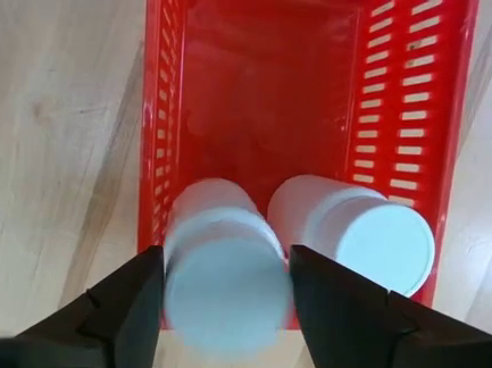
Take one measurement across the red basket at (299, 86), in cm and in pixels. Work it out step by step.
Real size ≈ 11.1 cm
Edge pixels: (143, 124), (458, 124)
Apparent size = 458 − 143 = 315 px
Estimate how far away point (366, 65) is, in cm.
17.4
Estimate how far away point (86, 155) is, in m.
0.176
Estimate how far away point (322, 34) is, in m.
0.175
